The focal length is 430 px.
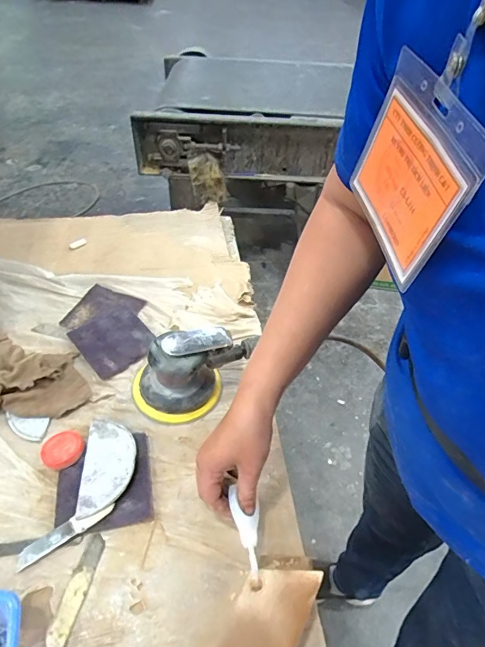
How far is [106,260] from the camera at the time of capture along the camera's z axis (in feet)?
2.585

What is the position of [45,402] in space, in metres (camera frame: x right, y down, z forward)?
(-0.253, 0.102, 0.555)

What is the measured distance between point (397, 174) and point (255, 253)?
1.805 meters

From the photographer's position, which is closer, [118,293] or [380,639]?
[118,293]

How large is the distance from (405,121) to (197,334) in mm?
366

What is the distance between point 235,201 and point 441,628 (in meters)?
1.857

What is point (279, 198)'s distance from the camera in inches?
85.14

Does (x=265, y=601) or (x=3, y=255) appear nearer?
(x=265, y=601)

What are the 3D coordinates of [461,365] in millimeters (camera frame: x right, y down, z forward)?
(121, 23, 236)

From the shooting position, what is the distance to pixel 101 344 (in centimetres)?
62.8

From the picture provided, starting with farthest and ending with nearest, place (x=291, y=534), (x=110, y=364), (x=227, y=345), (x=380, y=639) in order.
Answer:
(x=380, y=639), (x=110, y=364), (x=227, y=345), (x=291, y=534)

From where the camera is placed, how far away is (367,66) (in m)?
0.284

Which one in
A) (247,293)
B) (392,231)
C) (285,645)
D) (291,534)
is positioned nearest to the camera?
(392,231)

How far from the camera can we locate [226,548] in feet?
1.481

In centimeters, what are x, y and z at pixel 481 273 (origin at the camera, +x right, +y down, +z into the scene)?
(11.0, -2.3, 19.7)

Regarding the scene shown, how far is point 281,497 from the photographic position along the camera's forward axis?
49.6 cm

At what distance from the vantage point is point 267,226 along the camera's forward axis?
2177mm

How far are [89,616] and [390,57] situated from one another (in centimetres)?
50.9

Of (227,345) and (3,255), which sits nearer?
(227,345)

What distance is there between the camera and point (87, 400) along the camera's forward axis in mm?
564

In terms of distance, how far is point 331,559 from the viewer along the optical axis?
1091 millimetres

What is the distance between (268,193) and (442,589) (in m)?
1.849

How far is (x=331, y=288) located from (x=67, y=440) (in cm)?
35.7
